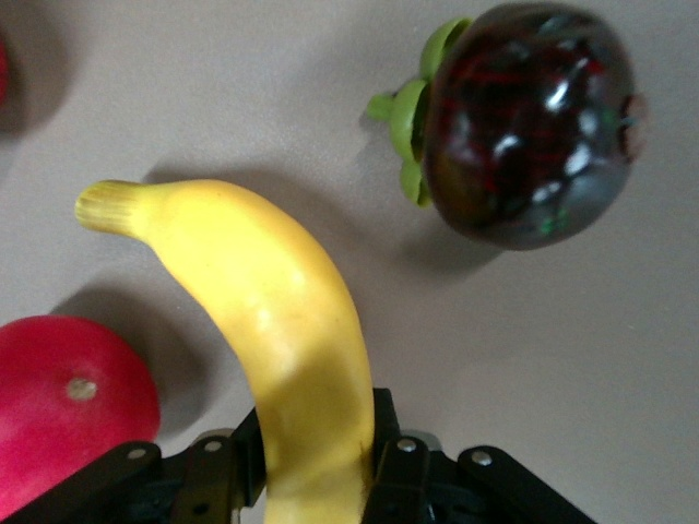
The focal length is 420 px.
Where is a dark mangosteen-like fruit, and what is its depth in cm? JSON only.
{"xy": [530, 121], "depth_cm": 9.4}
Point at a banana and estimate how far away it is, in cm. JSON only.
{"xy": [273, 318], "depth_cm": 11.2}
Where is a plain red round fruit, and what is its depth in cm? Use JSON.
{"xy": [66, 404], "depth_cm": 12.9}
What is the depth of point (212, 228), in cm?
11.3
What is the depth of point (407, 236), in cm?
15.6
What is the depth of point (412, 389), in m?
0.175
